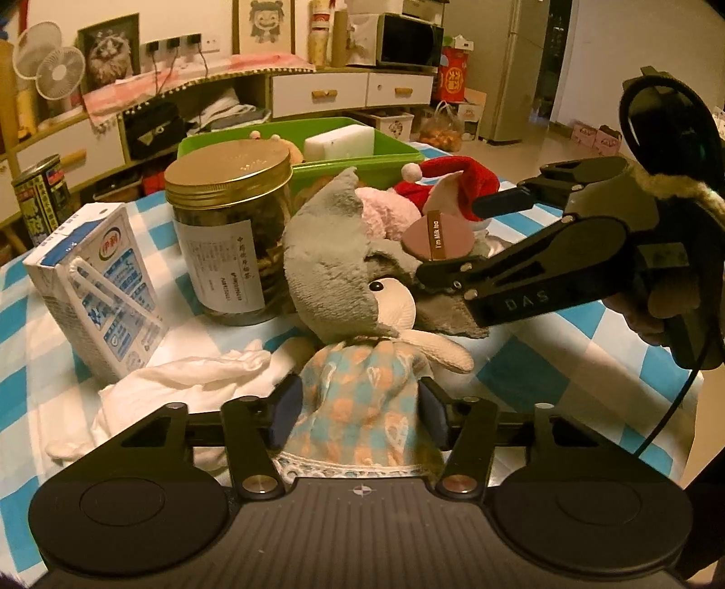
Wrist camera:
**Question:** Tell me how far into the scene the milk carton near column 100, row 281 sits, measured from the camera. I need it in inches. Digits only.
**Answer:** 5.6

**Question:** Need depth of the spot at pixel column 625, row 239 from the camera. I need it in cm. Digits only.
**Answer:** 10.4

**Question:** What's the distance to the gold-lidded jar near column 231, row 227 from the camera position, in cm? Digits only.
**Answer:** 17.3

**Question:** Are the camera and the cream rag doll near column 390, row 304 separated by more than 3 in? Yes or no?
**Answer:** yes

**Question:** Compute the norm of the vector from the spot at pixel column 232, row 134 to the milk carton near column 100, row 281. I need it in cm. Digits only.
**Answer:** 32.4

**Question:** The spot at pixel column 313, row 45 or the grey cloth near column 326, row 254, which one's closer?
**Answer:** grey cloth near column 326, row 254

